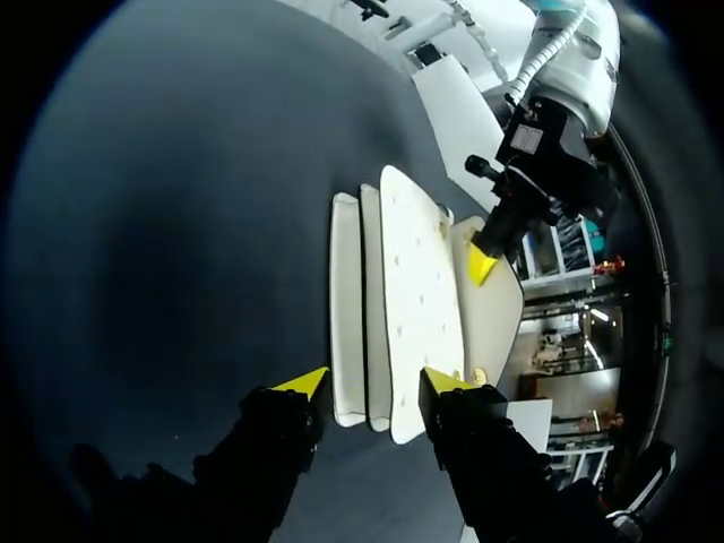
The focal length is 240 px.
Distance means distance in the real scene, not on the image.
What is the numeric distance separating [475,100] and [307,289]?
52.7 centimetres

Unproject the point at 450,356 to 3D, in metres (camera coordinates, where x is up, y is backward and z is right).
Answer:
(-0.067, -0.198, 0.068)

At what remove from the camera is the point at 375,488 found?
0.174 m

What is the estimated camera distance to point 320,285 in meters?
0.181

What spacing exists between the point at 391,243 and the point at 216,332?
125 mm

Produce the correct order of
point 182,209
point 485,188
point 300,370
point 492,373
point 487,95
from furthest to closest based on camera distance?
point 487,95
point 485,188
point 492,373
point 300,370
point 182,209

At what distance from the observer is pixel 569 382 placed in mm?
2251

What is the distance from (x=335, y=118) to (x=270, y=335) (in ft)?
0.778

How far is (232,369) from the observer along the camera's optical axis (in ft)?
0.392

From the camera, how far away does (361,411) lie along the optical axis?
173mm

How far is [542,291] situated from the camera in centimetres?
215.0

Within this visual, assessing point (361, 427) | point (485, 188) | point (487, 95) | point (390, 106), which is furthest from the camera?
point (487, 95)

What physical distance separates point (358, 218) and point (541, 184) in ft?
0.551

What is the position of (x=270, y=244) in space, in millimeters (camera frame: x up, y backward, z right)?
(25, -155, -72)

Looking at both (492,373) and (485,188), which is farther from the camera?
(485,188)

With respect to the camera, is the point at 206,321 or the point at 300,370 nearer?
the point at 206,321

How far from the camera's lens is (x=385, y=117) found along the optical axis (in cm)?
31.0

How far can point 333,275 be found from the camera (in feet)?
0.620

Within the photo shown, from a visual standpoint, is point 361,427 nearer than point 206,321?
No

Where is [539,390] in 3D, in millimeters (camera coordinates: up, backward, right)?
(-1565, -2586, 2358)

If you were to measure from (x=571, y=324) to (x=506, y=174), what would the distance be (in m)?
3.596

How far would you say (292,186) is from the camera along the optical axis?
17.5 cm

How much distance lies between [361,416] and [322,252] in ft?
0.452
